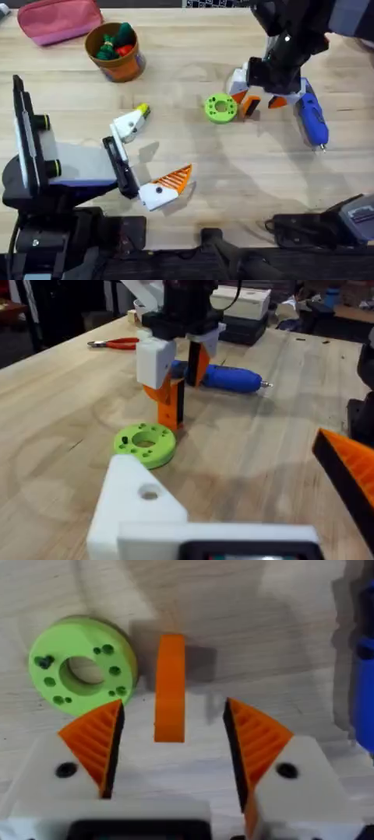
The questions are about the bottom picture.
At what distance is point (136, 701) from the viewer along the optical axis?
27.1 centimetres

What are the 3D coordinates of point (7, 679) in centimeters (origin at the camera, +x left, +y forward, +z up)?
(16.7, 25.5, 1.9)

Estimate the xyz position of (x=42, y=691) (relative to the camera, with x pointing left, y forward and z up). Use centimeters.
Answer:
(12.5, 23.9, 0.8)

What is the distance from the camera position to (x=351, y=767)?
1.055 feet

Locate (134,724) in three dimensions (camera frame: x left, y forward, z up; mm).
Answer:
(53, 286, -25)

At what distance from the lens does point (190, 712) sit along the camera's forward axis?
27.8 centimetres

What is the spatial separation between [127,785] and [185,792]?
70 millimetres

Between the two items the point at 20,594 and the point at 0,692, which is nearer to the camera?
the point at 20,594

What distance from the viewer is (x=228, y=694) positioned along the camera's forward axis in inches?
10.57

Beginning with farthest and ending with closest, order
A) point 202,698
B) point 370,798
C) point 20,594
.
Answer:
point 370,798 > point 202,698 > point 20,594

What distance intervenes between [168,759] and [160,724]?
0.463ft

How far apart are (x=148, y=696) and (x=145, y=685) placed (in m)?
0.013

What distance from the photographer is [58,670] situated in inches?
8.98

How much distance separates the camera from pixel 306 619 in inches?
9.09

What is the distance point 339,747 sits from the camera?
306mm

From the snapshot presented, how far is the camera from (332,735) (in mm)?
297

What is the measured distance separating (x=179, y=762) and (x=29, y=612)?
0.206 meters

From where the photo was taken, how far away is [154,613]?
22.5 centimetres

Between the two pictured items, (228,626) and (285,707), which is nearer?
(228,626)

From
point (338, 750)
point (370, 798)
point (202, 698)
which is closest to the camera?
point (202, 698)

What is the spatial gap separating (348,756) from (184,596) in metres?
0.242

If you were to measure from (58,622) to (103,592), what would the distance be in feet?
0.145

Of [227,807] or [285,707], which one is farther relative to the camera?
[227,807]
